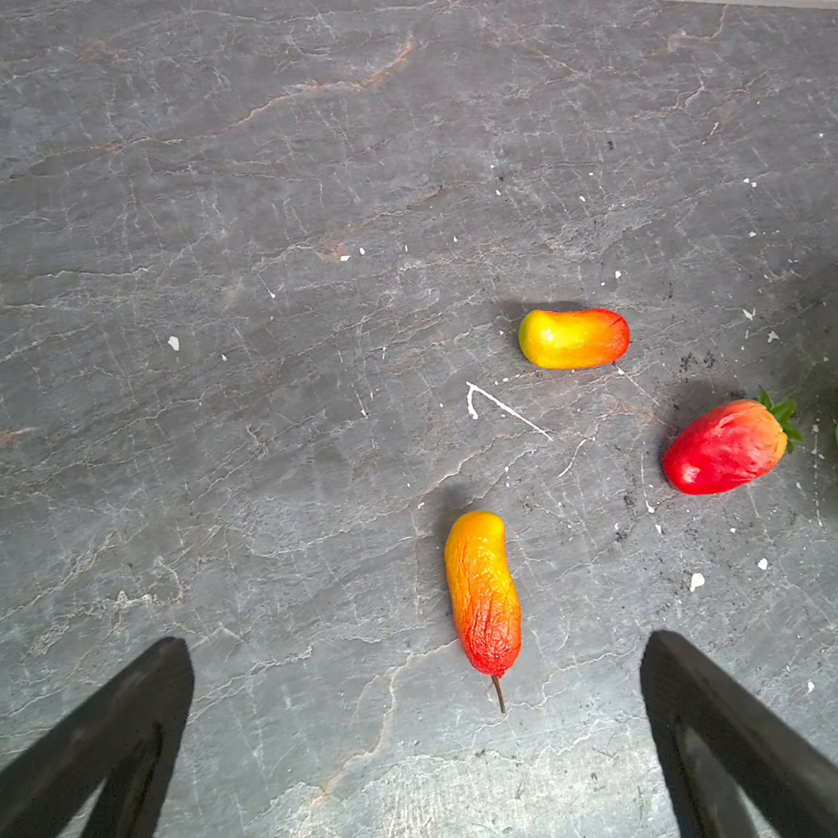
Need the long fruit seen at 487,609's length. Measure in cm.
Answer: It's about 11.0 cm long.
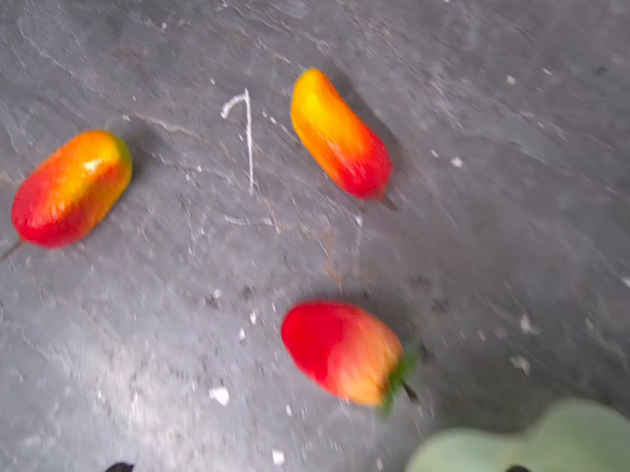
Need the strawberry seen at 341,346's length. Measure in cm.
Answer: It's about 9.5 cm long.
